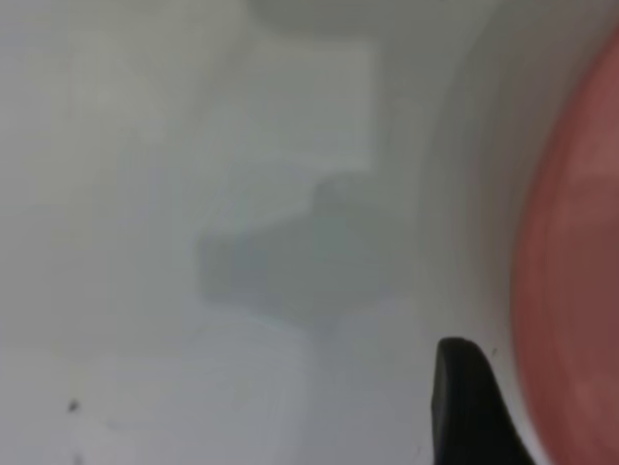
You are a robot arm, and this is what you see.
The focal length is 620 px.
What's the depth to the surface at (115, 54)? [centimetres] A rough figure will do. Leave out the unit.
18
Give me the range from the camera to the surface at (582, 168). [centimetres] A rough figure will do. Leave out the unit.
17
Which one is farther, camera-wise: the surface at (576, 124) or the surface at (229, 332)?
surface at (229, 332)
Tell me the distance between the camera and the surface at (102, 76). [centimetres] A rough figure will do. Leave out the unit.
18
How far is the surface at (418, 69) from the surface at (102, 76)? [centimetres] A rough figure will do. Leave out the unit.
9
